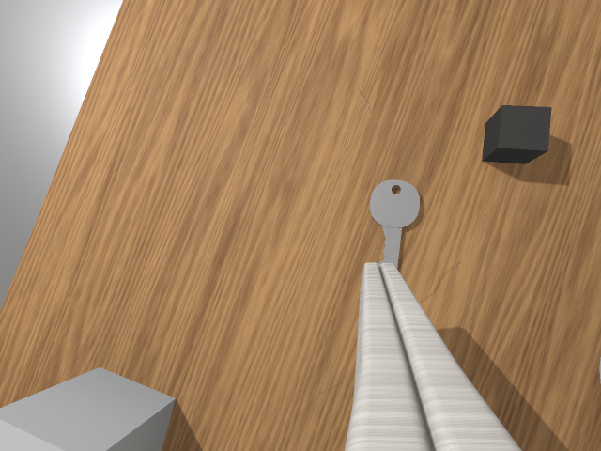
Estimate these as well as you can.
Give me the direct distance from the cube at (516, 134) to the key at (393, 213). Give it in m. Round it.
0.05 m
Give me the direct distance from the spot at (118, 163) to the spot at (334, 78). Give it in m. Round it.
0.12 m
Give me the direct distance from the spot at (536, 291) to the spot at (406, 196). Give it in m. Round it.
0.06 m
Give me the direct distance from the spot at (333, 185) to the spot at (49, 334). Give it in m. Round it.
0.17 m
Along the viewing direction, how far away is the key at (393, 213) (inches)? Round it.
5 in
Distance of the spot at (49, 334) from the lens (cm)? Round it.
17 cm
